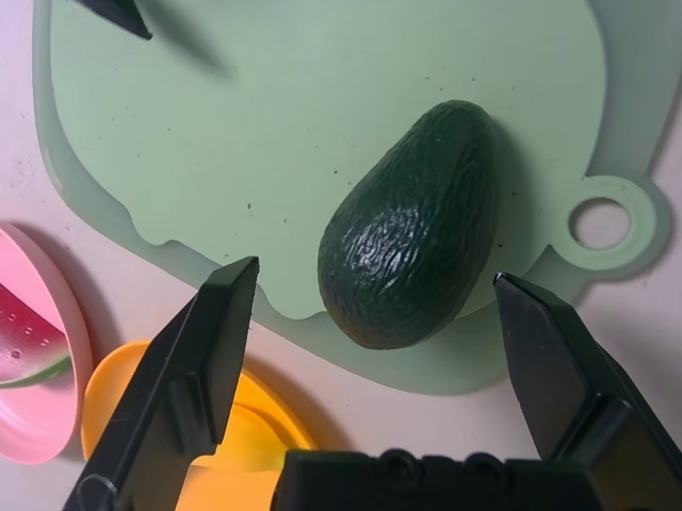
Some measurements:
**Question:** how far away is the avocado seen at (415, 226) from the camera in this shot
**Answer:** 0.124 m

**Question:** Is the gap between the camera and the spot at pixel (306, 80) smaller than 0.13 m?
**Answer:** No

**Question:** What is the depth value of the spot at pixel (522, 28)?
**Answer:** 0.150 m

